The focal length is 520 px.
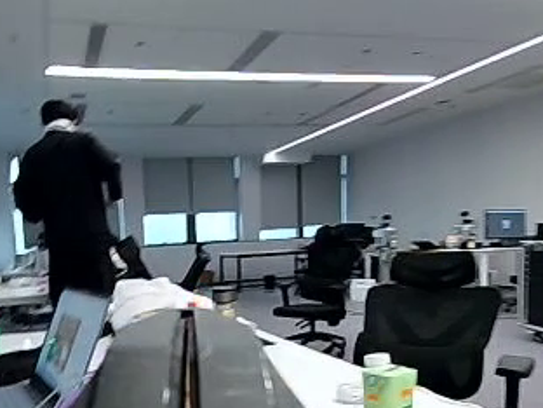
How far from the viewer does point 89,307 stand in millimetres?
911

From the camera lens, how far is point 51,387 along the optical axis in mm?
922

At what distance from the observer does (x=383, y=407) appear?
2.185ft

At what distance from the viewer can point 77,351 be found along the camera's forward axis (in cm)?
87.1
